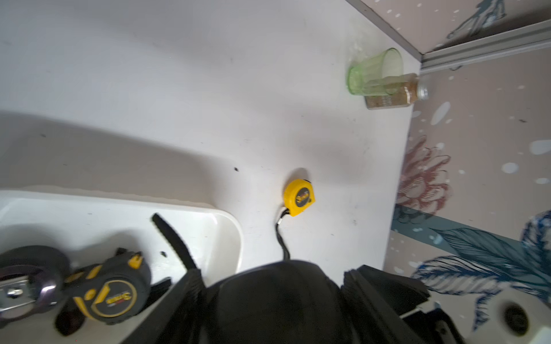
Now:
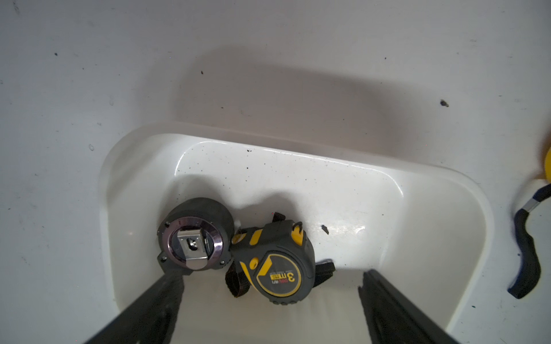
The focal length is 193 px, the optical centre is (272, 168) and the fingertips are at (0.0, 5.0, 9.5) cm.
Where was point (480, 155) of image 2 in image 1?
[257, 196]
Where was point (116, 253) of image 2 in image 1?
out of view
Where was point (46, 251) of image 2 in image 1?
out of view
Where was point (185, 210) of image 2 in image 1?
[7, 260]
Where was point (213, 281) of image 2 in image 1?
[38, 330]
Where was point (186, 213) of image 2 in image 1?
[9, 262]
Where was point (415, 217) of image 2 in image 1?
[222, 235]
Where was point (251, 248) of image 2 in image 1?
[87, 281]
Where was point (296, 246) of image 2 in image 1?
[132, 270]
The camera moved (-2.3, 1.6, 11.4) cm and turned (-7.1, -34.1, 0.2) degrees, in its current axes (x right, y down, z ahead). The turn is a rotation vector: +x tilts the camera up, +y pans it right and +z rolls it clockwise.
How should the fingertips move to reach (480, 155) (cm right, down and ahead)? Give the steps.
In image 1: (257, 196)
Lens distortion: small
With the camera's turn undone = (257, 196) rotated by (7.1, 34.1, -0.2) degrees = (382, 173)
Disparity in x = 382 − 480 = -98 px
Pixels from centre = 382 − 272 = 110 px
Depth = (focal length × move right − pixels from centre × move ahead) / disparity = (193 × (-2.3) − 110 × 11.4) / (-98) = (-443.9 − 1254) / (-98) = -1697.9 / (-98) = 17.3 cm
Right of the camera = (x − centre x) × depth / focal length = (480 − 272) × 17.3 / 193 = 18.6 cm
Down from the camera = (y − centre y) × depth / focal length = (155 − 168) × 17.3 / 193 = -1.2 cm
Offset = (right, down, depth) − fingertips = (18.6, -1.2, 17.3) − (0.0, 5.0, 9.5) = (18.6, -6.2, 7.8) cm
Between the fingers? no
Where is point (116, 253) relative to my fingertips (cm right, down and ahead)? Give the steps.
In image 1: out of view, so can't triangulate
Estimated depth ≈ 13.7 cm
Right of the camera ≈ -11.0 cm
Down from the camera ≈ 5.7 cm
Offset = (right, down, depth) − fingertips = (-11.0, 5.7, 13.7) − (0.0, 5.0, 9.5) = (-11.0, 0.7, 4.2) cm
Between the fingers? no
